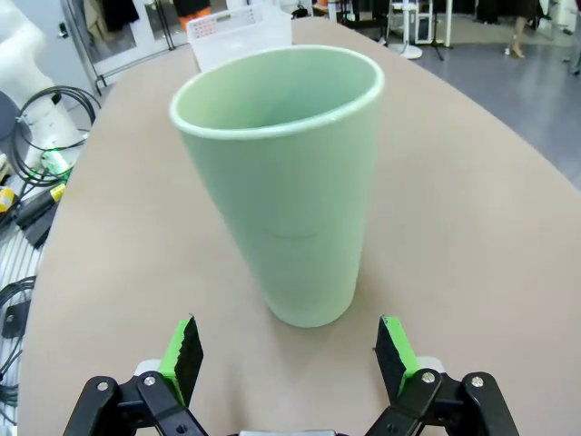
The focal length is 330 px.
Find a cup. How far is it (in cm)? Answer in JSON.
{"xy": [290, 191], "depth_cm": 11.6}
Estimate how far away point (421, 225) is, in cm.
26.3
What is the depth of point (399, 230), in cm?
26.4
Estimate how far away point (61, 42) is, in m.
2.641
